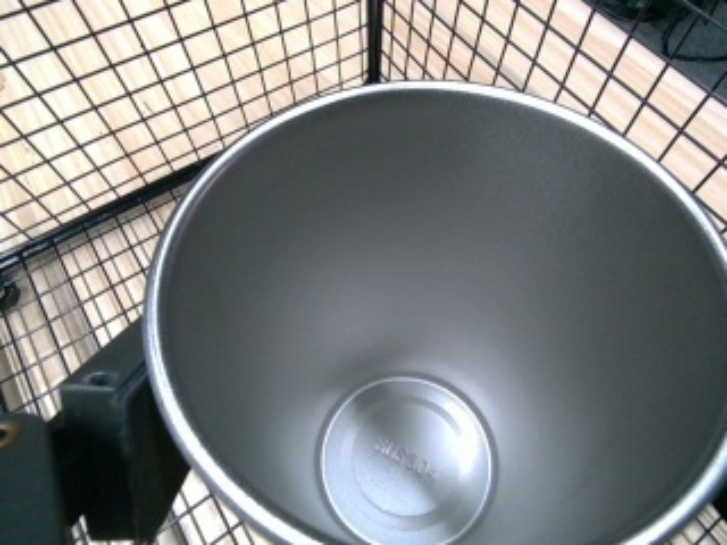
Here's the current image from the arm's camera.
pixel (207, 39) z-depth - 27.8 centimetres
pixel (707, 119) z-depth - 24.8 centimetres
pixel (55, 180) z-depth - 23.2 centimetres
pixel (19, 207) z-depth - 20.3 centimetres
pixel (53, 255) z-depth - 21.0 centimetres
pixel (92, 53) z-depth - 27.3 centimetres
